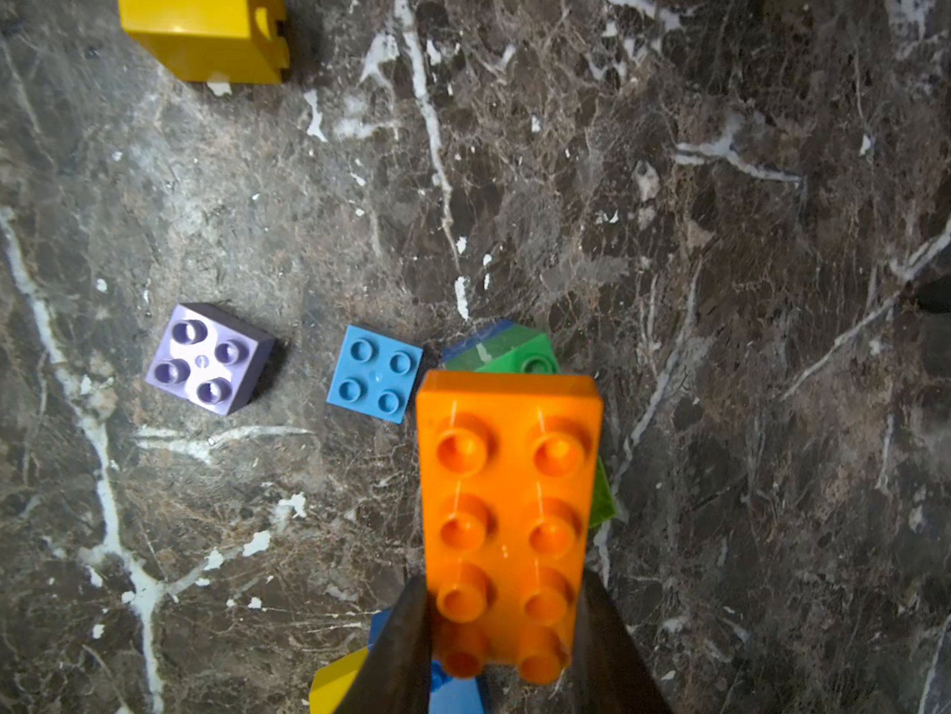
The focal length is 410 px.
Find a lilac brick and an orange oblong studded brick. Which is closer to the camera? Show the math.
Lilac brick: pixel (212, 351), depth: about 16.0 cm
Orange oblong studded brick: pixel (510, 432), depth: about 7.0 cm
Compare the depths: 7.0 < 16.0
Closer: orange oblong studded brick
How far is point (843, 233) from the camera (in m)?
0.218
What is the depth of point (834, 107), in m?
0.208
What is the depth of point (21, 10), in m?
0.153
